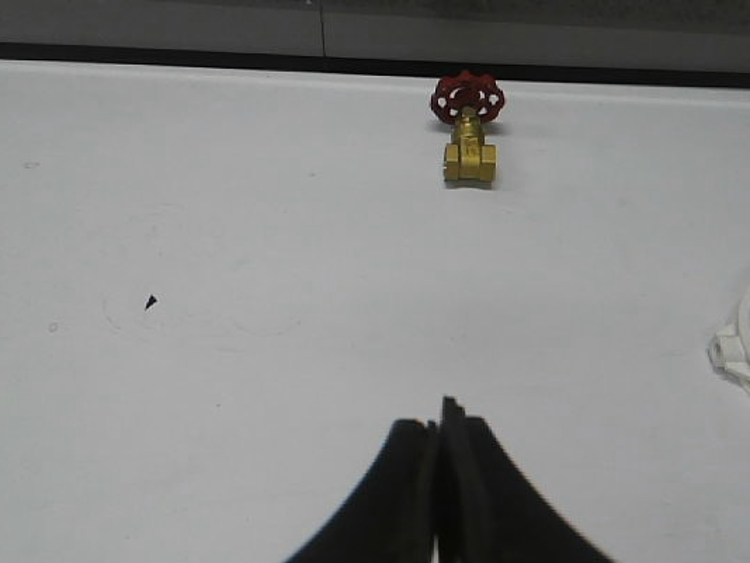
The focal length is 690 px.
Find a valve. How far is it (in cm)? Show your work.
Position in the image: (468, 98)
Endpoints: (464, 179), (468, 72)
Span in pixels = sqrt((468 - 464)**2 + (179 - 72)**2) = 107 px
True span ~ 7.2 cm
Depth = focal length * true span / span in pixels = 690 * 7.2 / 107 = 46.4 cm
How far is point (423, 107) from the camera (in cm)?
52.4
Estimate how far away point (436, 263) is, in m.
0.429
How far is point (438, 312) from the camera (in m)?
0.406
